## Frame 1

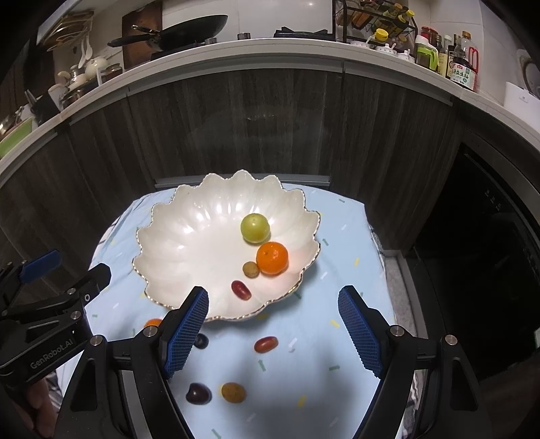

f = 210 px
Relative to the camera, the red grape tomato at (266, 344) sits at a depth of 228 millimetres.
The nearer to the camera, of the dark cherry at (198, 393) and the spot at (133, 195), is the dark cherry at (198, 393).
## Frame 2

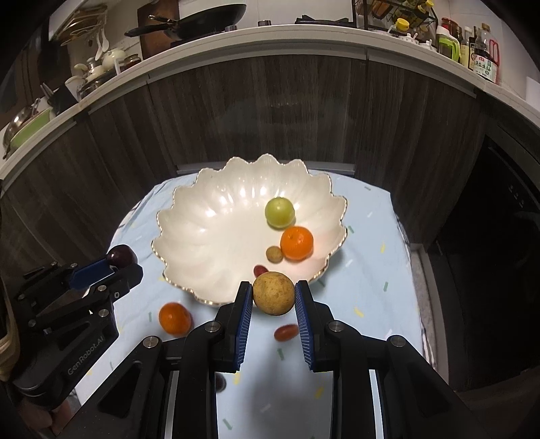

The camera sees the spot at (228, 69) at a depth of 389 millimetres.
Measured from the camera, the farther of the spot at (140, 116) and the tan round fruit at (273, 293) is the spot at (140, 116).
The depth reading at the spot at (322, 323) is 78 millimetres.
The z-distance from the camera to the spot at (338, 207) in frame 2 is 290 millimetres.
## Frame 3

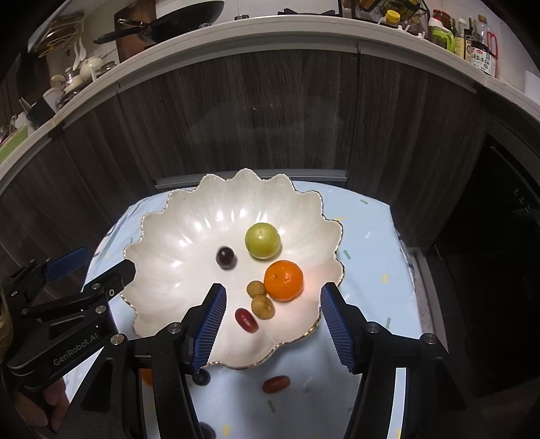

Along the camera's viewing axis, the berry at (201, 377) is 183 millimetres out.
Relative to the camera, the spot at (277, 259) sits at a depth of 287 millimetres.
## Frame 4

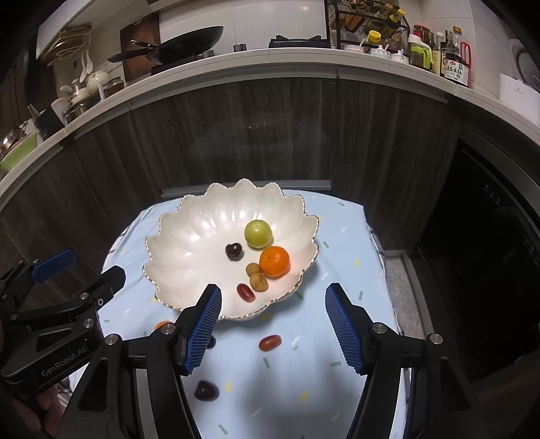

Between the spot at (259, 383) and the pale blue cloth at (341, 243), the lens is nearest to the spot at (259, 383).
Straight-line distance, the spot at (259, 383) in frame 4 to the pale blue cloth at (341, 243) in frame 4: 265 millimetres.
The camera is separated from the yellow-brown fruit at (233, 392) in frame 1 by 178 millimetres.
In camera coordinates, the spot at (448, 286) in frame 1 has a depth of 477 millimetres.
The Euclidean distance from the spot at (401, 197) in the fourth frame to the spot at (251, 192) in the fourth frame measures 533 millimetres.
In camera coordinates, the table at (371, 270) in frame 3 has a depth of 260 millimetres.
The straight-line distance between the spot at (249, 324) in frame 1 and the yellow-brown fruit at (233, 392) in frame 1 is 99 millimetres.
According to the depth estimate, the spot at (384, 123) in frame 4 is 451 millimetres from the camera.
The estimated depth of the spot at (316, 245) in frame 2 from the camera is 297 millimetres.
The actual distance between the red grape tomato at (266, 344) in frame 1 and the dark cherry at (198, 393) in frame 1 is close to 106 millimetres.
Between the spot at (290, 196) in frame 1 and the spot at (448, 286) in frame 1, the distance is 598 millimetres.
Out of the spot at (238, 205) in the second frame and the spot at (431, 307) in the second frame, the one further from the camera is the spot at (431, 307) in the second frame.
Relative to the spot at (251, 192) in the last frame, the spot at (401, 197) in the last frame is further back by 211 millimetres.
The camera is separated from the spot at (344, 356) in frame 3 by 71 millimetres.
